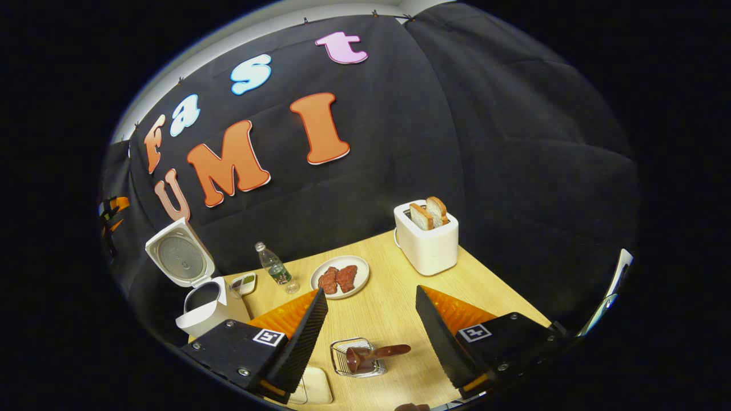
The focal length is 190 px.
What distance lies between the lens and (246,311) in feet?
1.342

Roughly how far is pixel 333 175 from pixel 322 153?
0.104 meters

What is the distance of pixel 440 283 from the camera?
1.352 ft

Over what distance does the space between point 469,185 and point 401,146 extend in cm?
36.4

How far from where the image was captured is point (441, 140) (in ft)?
2.236

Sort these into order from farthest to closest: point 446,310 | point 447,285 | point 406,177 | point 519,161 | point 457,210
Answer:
point 457,210, point 406,177, point 519,161, point 447,285, point 446,310

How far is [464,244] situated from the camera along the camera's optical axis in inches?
34.59

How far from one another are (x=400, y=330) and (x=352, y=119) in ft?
2.449

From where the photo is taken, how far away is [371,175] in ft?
2.268

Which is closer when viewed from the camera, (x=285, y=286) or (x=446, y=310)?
(x=446, y=310)

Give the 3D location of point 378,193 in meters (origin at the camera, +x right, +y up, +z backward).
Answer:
(0.048, 0.074, -0.726)

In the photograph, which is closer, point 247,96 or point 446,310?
point 446,310

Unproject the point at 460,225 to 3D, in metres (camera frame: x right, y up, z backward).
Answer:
(0.485, -0.092, -0.858)

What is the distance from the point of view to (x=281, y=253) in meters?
0.739

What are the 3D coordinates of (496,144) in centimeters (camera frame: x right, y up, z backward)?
(47.9, 27.5, -51.1)

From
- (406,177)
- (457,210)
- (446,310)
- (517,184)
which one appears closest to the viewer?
(446,310)

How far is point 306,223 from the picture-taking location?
0.713m

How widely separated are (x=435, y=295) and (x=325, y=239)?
2.244 feet

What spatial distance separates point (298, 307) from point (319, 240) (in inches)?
26.41

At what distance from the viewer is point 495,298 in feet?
0.973

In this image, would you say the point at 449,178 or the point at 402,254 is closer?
the point at 402,254

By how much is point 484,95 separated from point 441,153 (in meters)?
0.358

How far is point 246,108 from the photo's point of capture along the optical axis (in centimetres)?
48.3
